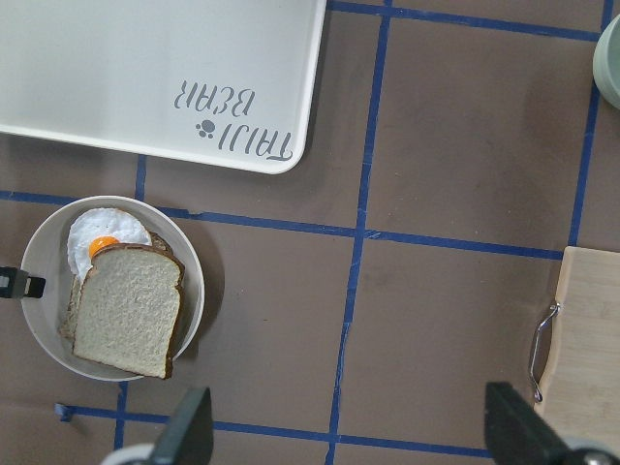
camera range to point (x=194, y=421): 0.126 m.
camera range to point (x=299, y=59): 0.475 m.
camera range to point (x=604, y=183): 0.488 m.
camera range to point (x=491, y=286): 0.498 m.
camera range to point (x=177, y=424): 0.121 m.
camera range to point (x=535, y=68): 0.477 m.
